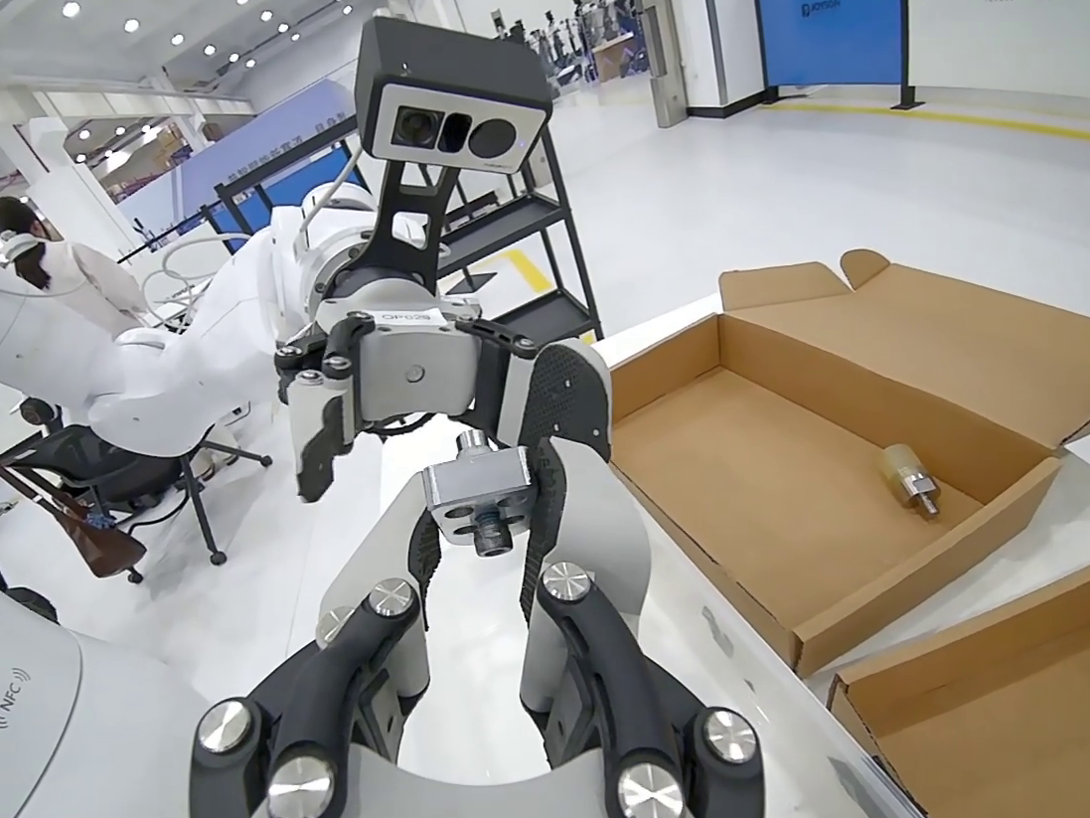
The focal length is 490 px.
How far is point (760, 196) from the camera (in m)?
2.365
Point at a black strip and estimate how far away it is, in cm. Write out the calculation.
Location: (763, 94)
Edge pixels: (691, 116), (768, 98)
Apparent size = √((768 - 691)² + (116 - 98)²) = 79 px
Actual size ≈ 56.4 cm
Depth = focal length × actual size / apparent size = 490 × 56.4 / 79 = 349.8 cm
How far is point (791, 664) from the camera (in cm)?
29.5
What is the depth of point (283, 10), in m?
4.288
